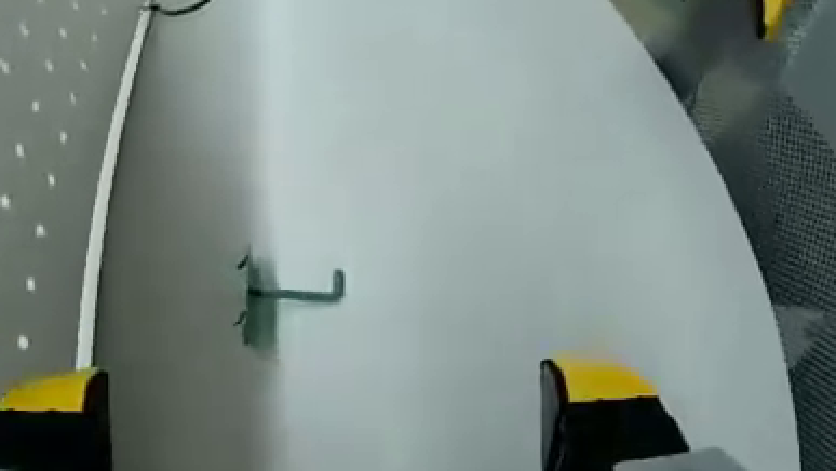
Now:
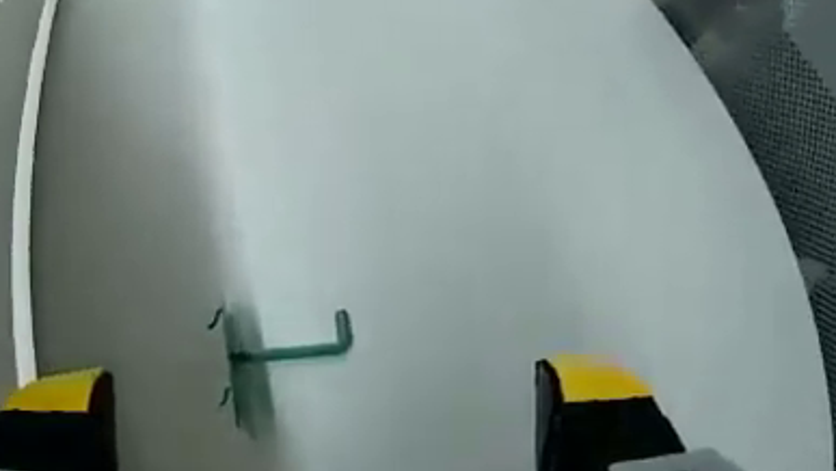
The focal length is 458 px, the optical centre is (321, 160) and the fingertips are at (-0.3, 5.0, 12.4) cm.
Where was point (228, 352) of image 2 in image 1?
[248, 287]
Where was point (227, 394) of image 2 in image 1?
[243, 316]
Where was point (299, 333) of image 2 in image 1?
[305, 282]
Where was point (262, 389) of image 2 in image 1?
[270, 318]
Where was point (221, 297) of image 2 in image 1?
[249, 244]
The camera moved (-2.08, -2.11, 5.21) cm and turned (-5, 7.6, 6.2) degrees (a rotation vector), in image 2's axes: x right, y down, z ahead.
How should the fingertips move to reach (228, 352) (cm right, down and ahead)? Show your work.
In image 1: (248, 287)
Lens distortion: too large to triangulate
Depth by eye ≈ 14.2 cm
Right of the camera ≈ -3.1 cm
Down from the camera ≈ 6.5 cm
Offset = (right, down, depth) - fingertips = (-3.1, 6.5, 14.2) - (-0.3, 5.0, 12.4) = (-2.8, 1.5, 1.8) cm
Between the fingers? no
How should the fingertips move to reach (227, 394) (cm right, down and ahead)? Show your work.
In image 1: (243, 316)
Lens distortion: too large to triangulate
Depth by eye ≈ 13.2 cm
Right of the camera ≈ -3.0 cm
Down from the camera ≈ 7.5 cm
Offset = (right, down, depth) - fingertips = (-3.0, 7.5, 13.2) - (-0.3, 5.0, 12.4) = (-2.7, 2.5, 0.8) cm
Between the fingers? no
